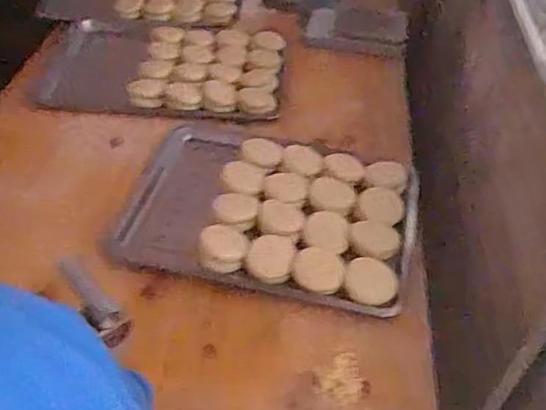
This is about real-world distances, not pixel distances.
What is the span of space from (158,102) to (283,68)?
261 millimetres

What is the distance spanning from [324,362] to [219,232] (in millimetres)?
243

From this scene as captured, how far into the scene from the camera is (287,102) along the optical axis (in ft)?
3.634

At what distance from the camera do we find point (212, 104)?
1.064 metres

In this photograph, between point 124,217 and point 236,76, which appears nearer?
point 124,217

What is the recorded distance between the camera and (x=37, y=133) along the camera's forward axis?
39.00 inches

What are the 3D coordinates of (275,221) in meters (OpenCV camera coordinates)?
(0.004, 0.025, 0.854)

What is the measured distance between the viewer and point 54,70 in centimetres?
116.4

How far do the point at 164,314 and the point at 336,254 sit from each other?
0.250m

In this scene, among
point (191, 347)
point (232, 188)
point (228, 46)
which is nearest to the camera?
point (191, 347)

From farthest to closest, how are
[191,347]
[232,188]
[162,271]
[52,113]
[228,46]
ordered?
[228,46] > [52,113] > [232,188] > [162,271] > [191,347]

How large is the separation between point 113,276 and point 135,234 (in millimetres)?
82

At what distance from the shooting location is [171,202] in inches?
34.97

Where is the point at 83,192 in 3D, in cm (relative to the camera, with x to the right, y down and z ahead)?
(-28.6, -1.8, 87.1)

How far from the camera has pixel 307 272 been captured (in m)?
0.789

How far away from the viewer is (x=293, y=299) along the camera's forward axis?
30.15 inches

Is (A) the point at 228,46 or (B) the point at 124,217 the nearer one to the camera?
(B) the point at 124,217

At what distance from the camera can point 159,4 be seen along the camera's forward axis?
1.307 m

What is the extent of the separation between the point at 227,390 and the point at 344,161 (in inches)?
17.08

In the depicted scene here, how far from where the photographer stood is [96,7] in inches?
50.81

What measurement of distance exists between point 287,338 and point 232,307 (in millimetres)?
85

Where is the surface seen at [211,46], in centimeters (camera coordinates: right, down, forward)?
(-12.5, -32.3, 117.7)

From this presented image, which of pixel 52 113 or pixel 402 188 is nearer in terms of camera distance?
pixel 402 188
